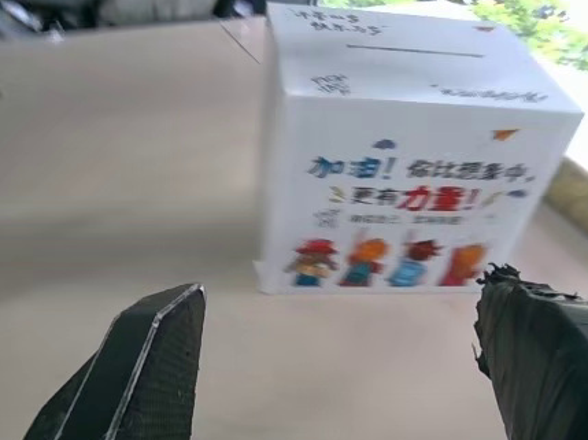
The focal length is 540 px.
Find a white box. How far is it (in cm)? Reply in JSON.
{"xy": [420, 132], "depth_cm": 30.4}
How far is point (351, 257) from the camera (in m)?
0.356
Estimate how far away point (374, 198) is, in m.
0.329
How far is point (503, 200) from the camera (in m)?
0.339
